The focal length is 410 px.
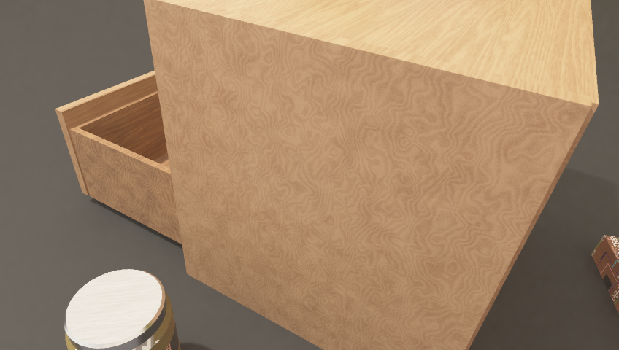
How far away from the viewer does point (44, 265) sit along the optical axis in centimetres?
48.3

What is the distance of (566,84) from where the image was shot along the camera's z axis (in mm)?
221

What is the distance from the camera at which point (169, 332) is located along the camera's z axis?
0.33 metres

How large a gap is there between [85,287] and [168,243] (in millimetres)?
203

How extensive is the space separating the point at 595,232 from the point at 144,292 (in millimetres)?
618

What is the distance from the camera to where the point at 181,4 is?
29.5cm

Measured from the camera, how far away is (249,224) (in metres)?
0.38

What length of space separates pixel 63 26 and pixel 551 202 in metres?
1.31

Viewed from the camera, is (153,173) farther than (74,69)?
No

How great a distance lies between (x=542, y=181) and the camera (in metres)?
0.23

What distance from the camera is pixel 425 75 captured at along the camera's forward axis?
0.23 metres

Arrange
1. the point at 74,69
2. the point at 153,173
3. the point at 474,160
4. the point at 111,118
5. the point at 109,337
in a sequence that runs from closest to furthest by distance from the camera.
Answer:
the point at 474,160
the point at 109,337
the point at 153,173
the point at 111,118
the point at 74,69

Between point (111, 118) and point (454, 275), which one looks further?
point (111, 118)

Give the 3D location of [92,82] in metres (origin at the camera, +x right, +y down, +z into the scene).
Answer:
(-0.474, -0.202, 0.892)

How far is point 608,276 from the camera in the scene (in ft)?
1.69

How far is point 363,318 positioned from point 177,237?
0.26 meters

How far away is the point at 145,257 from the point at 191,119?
0.782ft

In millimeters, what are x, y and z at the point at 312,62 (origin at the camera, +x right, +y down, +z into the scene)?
(2, -72, 262)

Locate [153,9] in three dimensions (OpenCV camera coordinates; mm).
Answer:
(-117, -125, 306)

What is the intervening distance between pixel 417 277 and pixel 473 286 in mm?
40

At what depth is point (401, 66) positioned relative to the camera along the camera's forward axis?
0.23 meters

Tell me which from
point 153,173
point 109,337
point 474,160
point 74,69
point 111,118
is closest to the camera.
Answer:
point 474,160
